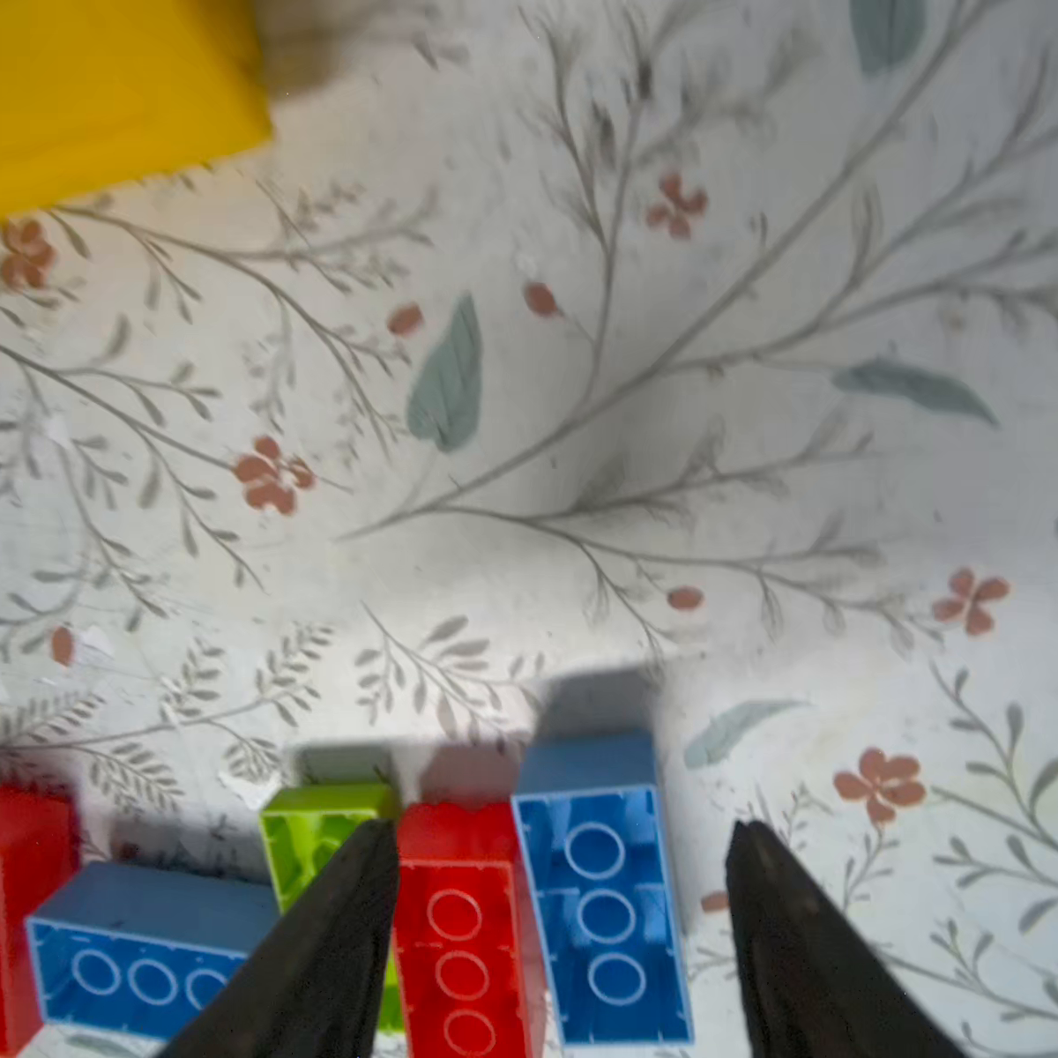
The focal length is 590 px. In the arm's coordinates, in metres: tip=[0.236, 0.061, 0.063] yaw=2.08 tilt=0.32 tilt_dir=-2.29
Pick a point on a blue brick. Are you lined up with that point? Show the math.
Blue brick: at (585, 802)
Going straight down, the gripper lands at: (597, 698)
Gap right in the picture ≈ -0.001 m
Gap up in the picture ≈ -0.017 m
Picture right, in the arm's axes = (cos(yaw), sin(yaw)) = (cos(2.08), sin(2.08)) = (-0.487, 0.873)
Picture up, in the arm's axes = (-sin(yaw), cos(yaw)) = (-0.873, -0.487)
Move = gap right × picture right + gap up × picture up = -0.001 × (-0.487, 0.873) + (-0.017) × (-0.873, -0.487) = (0.015, 0.007) m
Goal = tip + move = (0.236, 0.061) + (0.015, 0.007) = (0.251, 0.068) m
Distance to move = √(0.015² + 0.007²) = 0.017 m
Lined up (within 0.02 m)? 0.017 < 0.02, so yes
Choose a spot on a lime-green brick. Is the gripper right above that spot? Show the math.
Lime-green brick: at (309, 817)
Going straight down, the gripper lands at: (597, 698)
Gap right in the picture ≈ -0.075 m
Gap up in the picture ≈ -0.032 m
Picture right, in the arm's axes = (cos(yaw), sin(yaw)) = (cos(2.08), sin(2.08)) = (-0.487, 0.873)
Picture up, in the arm's axes = (-sin(yaw), cos(yaw)) = (-0.873, -0.487)
Move = gap right × picture right + gap up × picture up = -0.075 × (-0.487, 0.873) + (-0.032) × (-0.873, -0.487) = (0.064, -0.050) m
Goal = tip + move = (0.236, 0.061) + (0.064, -0.050) = (0.300, 0.011) m
Distance to move = √(0.064² + (-0.050)²) = 0.081 m
Lined up (within 0.02 m)? 0.081 ≥ 0.02, so no
